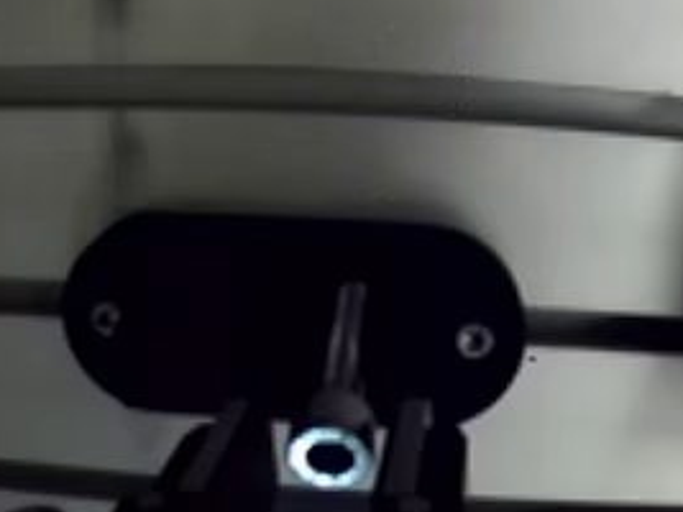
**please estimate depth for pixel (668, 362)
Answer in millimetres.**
217

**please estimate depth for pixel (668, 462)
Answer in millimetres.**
224

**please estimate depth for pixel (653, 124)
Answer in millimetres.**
206

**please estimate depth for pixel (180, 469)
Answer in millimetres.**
160

